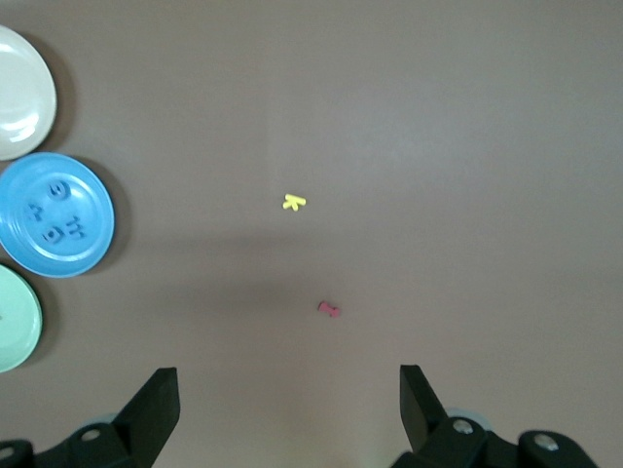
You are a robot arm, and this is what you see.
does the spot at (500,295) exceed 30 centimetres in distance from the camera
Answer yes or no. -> Yes.
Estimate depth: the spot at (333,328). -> Looks like 63.1 centimetres.
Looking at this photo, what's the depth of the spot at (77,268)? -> Looks like 60.9 centimetres.
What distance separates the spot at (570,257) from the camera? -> About 59.8 centimetres.
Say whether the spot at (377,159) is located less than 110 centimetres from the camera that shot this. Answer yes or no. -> Yes.
